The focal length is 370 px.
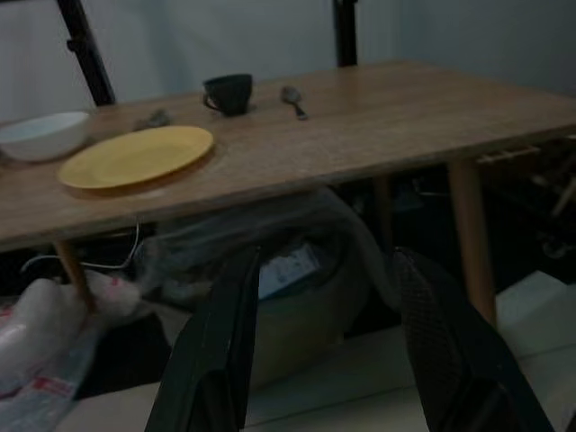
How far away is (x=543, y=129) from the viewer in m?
0.475

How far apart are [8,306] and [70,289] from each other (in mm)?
142

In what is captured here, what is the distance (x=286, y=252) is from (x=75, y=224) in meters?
0.418

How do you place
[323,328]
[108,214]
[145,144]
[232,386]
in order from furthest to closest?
1. [323,328]
2. [145,144]
3. [108,214]
4. [232,386]

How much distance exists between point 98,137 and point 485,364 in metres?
0.731

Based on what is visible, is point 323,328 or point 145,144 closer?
point 145,144

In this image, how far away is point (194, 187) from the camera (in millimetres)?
446

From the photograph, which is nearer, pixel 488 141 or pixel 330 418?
pixel 488 141

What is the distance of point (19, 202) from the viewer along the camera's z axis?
18.91 inches

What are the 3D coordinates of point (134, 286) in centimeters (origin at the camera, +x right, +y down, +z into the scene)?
(-47.5, 23.6, 111.5)

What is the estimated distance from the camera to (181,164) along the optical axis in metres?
0.466

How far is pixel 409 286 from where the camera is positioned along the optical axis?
0.322 feet

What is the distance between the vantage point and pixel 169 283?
2.481 feet

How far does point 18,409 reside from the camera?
0.848 metres

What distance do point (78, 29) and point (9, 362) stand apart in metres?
0.928

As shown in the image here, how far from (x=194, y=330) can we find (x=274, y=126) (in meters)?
0.566

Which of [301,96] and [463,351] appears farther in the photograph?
[301,96]

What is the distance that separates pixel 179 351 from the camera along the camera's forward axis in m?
0.068

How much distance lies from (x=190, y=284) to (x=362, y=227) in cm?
41.9

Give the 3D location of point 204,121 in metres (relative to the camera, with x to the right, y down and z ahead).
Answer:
(-0.160, -0.169, 0.693)

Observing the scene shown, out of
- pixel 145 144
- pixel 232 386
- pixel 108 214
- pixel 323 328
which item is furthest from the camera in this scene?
pixel 323 328

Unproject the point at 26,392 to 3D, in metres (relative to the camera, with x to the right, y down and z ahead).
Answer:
(-0.631, 0.441, 0.870)

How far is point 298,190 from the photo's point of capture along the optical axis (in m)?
0.436
